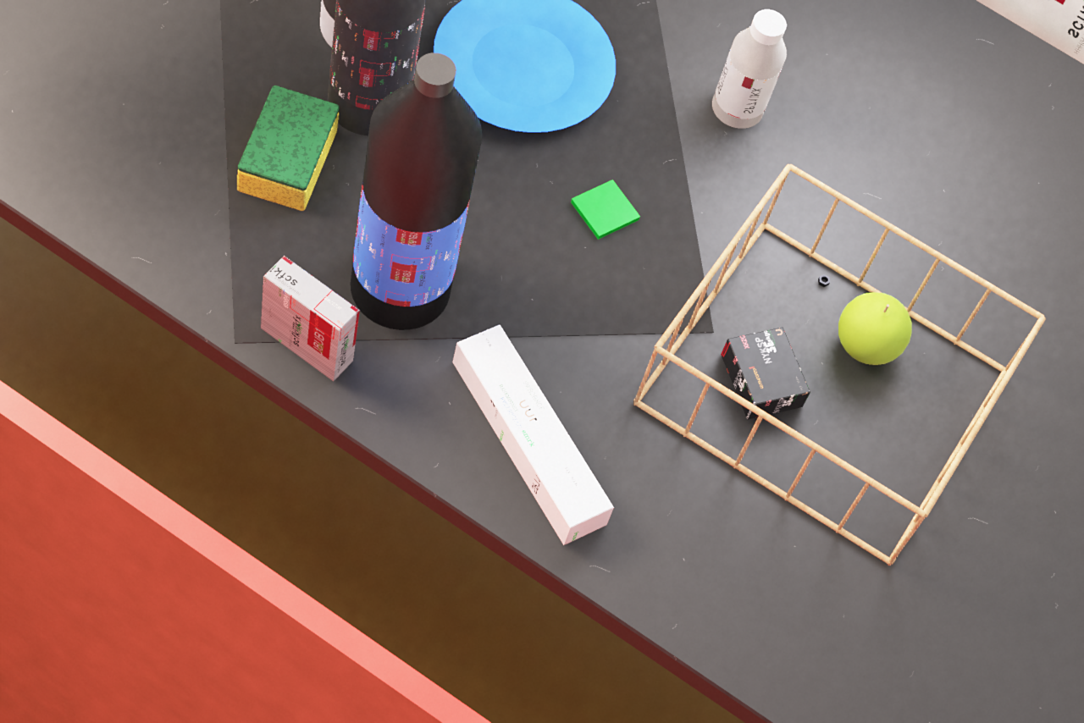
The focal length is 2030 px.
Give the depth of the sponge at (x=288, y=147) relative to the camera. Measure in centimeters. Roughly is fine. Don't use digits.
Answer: One hundred seventy-nine centimetres.
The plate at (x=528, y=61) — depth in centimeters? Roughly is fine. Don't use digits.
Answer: One hundred ninety-two centimetres.
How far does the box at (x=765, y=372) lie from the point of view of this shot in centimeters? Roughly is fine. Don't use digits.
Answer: One hundred seventy-six centimetres.
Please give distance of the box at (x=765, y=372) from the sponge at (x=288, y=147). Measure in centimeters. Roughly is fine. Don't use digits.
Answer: Forty-six centimetres.
